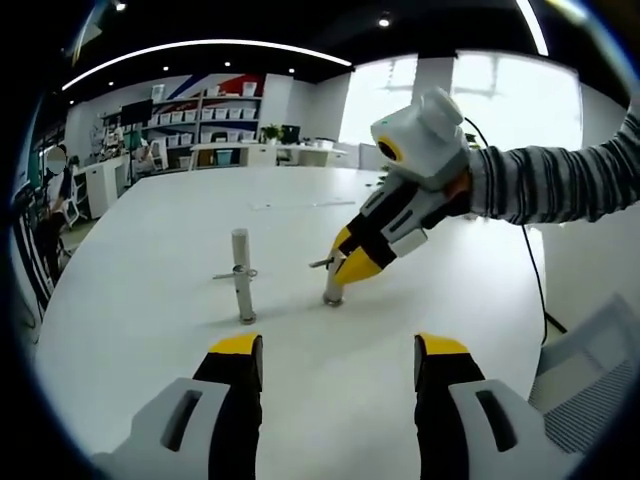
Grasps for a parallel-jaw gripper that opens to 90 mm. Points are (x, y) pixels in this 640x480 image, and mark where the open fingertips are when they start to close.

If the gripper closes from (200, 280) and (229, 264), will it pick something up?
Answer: No

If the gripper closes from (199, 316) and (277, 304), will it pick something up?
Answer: No

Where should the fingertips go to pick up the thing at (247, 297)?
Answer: [[201, 295], [274, 290]]

